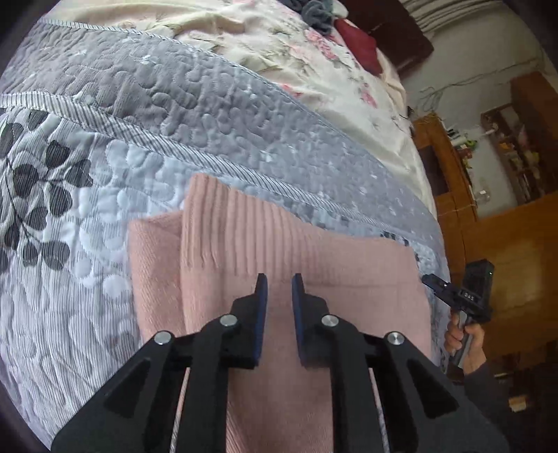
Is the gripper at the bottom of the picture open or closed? Slightly open
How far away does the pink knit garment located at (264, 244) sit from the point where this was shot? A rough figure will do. 0.17 m.
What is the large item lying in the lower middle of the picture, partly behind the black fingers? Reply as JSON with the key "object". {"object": "pink knit garment"}
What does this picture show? A pink knit garment lies on a grey patterned bedspread, with a black gripper in front of it, another gripper at the right edge, and wooden furniture in the background.
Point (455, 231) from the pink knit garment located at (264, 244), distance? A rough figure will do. 1.88 m.
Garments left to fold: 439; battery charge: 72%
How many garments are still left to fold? 439 garments
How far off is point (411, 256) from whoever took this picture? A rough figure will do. 0.38 m.
